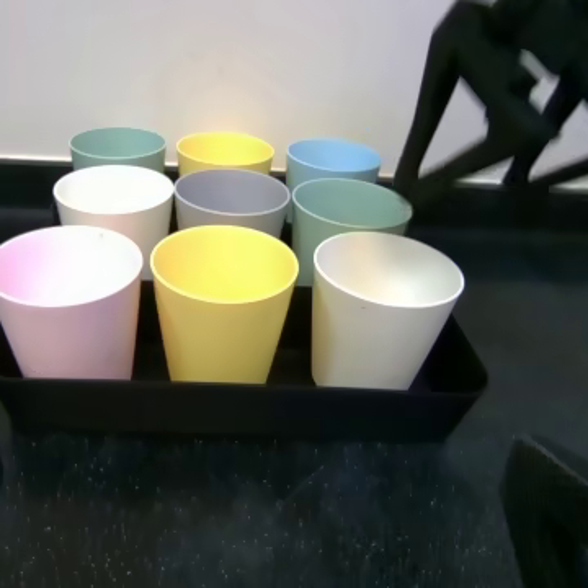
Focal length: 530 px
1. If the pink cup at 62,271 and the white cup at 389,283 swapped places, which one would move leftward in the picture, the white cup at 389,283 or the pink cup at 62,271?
The white cup
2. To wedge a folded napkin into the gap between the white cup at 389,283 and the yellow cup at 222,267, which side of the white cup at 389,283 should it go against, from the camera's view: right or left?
Left
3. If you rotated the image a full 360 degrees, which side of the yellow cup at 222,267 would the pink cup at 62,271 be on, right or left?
Left
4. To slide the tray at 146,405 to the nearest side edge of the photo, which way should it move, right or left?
Left
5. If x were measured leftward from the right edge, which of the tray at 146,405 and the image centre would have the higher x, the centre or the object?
The object
